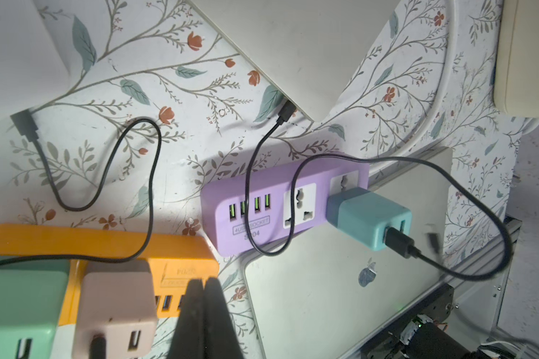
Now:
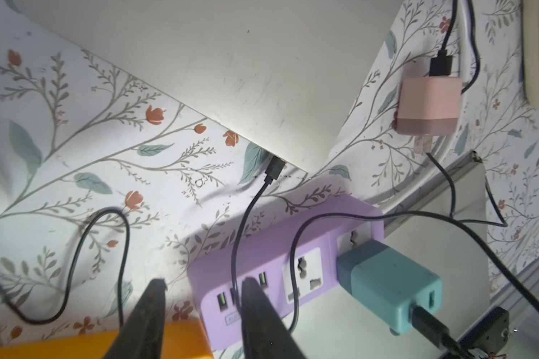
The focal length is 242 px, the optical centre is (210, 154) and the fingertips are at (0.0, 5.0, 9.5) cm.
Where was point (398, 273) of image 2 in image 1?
[378, 206]
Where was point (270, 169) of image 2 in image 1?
[283, 111]
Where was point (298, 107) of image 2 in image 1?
[312, 60]
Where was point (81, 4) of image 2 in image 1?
out of view
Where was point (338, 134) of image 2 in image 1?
[340, 95]
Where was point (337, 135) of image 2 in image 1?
[338, 96]
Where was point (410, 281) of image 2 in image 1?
[387, 210]
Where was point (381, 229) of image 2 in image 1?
[366, 180]
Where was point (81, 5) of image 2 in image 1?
out of view
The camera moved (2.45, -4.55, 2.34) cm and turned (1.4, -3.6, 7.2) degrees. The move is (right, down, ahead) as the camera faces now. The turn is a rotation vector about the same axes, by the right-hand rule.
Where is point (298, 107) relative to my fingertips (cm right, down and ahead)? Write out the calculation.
Same point in image 1: (312, 60)
Lens distortion: small
Corrected for the turn = (312, 60) rotated by (-1.4, 3.6, -7.2) degrees = (317, 51)
Parallax in y = 51 - 107 = -56 px
Pixels from centre = 51 - 154 = -103 px
Depth = (focal length × move down - pixels from centre × move ahead) / parallax = (242 × (-4.55) - (-103) × 2.34) / (-56) = (-1101.1 - (-241.02)) / (-56) = -860.08 / (-56) = 15.4 cm
Right of the camera ≈ 5.6 cm
Down from the camera ≈ -2.8 cm
From the fingertips = (right, down, depth) - fingertips = (5.6, -2.8, 15.4) - (0.0, 5.0, 9.5) = (5.6, -7.8, 5.9) cm
Between the fingers? no
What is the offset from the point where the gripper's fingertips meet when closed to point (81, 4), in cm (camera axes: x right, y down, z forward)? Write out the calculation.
Same point in image 1: out of view, so can't triangulate
Estimated depth ≈ 11.2 cm
Right of the camera ≈ -5.9 cm
Down from the camera ≈ -6.5 cm
From the fingertips = (right, down, depth) - fingertips = (-5.9, -6.5, 11.2) - (0.0, 5.0, 9.5) = (-5.9, -11.5, 1.7) cm
Between the fingers? no
